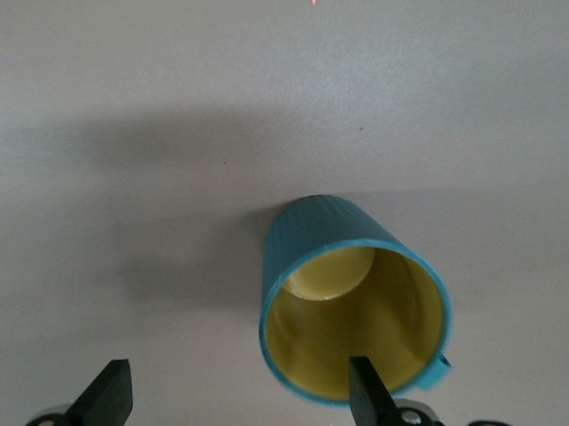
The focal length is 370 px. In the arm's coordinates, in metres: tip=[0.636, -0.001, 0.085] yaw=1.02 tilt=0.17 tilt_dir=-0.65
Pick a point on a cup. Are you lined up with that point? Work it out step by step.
Cup: at (349, 292)
Going straight down, the gripper lands at: (250, 274)
Gap right in the image ≈ 0.068 m
Gap up in the image ≈ -0.011 m
Image right, in the arm's axes = (cos(yaw), sin(yaw)) = (cos(1.02), sin(1.02)) = (0.523, 0.852)
Image up, in the arm's axes = (-sin(yaw), cos(yaw)) = (-0.852, 0.523)
Move = gap right · image right + gap up · image up = 0.068 · (0.523, 0.852) + (-0.011) · (-0.852, 0.523) = (0.045, 0.052) m
New position = tip + move = (0.636, -0.001) + (0.045, 0.052) = (0.681, 0.051) m
Length of the move = √(0.045² + 0.052²) = 0.069 m
Lined up (within 0.02 m)? 0.069 ≥ 0.02, so no
